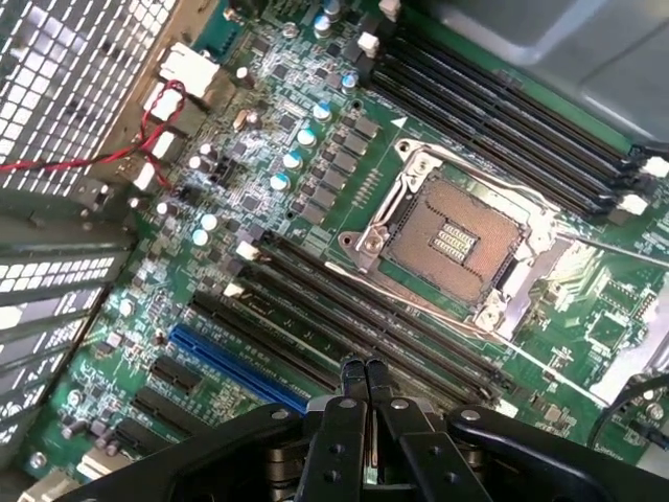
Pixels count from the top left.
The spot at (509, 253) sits 21 centimeters from the camera.
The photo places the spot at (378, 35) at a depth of 20 centimeters.
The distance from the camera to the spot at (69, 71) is 15 centimeters.
